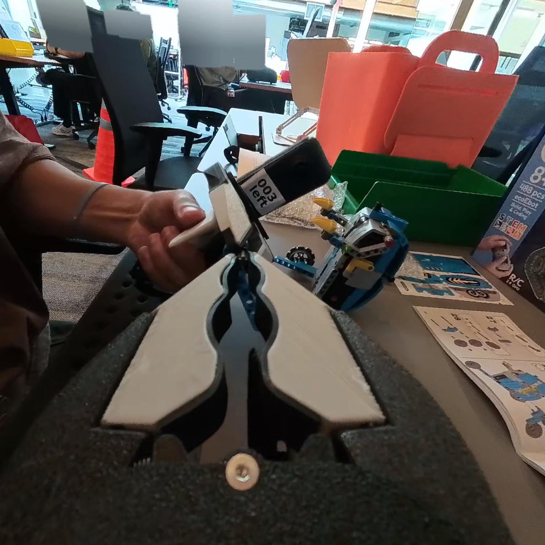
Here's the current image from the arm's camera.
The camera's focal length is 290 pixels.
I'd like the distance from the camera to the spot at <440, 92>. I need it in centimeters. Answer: Maybe 63.3 centimeters.
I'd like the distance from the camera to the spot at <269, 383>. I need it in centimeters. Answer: Maybe 7.1 centimeters.
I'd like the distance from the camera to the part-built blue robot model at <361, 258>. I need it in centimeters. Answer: Maybe 30.4 centimeters.
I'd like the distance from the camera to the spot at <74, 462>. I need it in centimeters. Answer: Maybe 5.1 centimeters.
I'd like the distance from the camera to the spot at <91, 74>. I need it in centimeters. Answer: Maybe 298.7 centimeters.
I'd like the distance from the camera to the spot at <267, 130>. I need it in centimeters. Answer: Maybe 128.8 centimeters.
